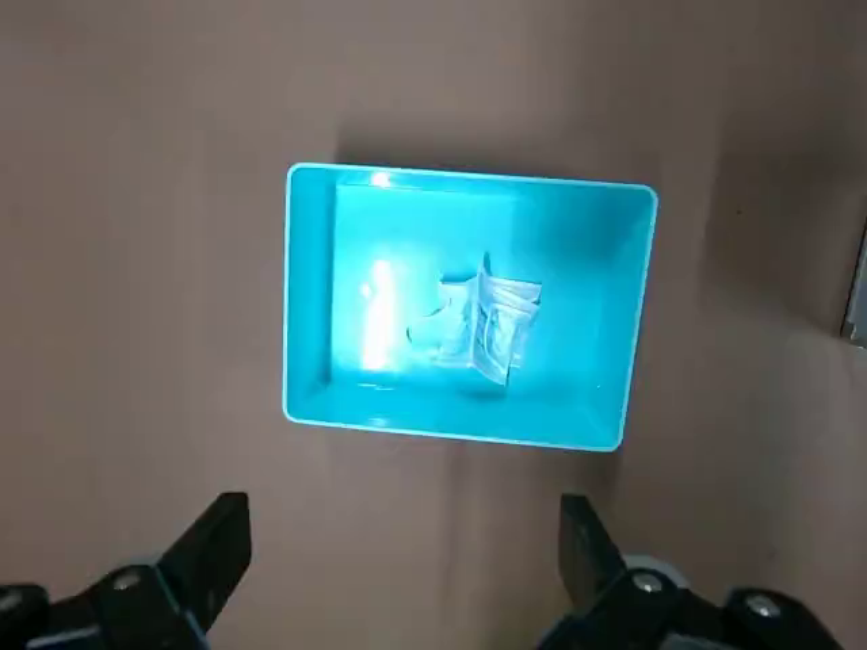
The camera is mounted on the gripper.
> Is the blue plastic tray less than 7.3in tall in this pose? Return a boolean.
True
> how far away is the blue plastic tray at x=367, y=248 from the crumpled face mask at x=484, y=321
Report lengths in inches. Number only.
5.9
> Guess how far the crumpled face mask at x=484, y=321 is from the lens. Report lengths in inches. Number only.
22.5
